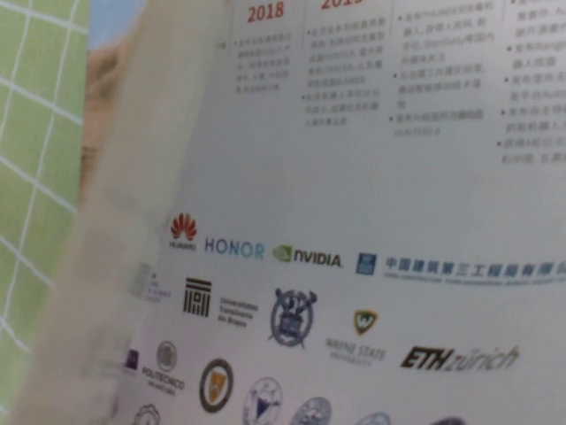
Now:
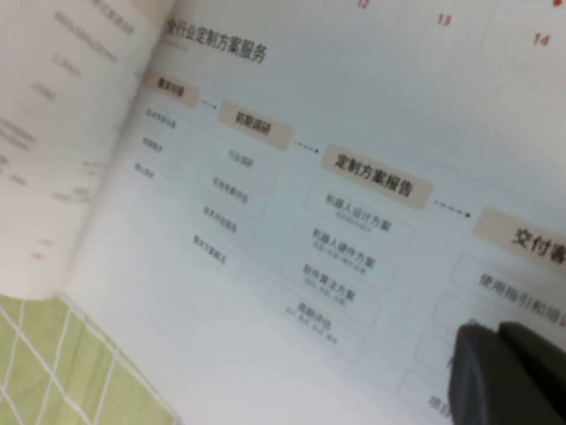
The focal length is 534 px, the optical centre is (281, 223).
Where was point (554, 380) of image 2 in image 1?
on the gripper
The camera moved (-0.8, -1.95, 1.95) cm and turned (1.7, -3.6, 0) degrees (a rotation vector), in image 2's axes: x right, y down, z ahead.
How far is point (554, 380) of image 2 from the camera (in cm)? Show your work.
In image 1: it moves with the camera, so can't triangulate
Depth by eye ≈ 9.3 cm
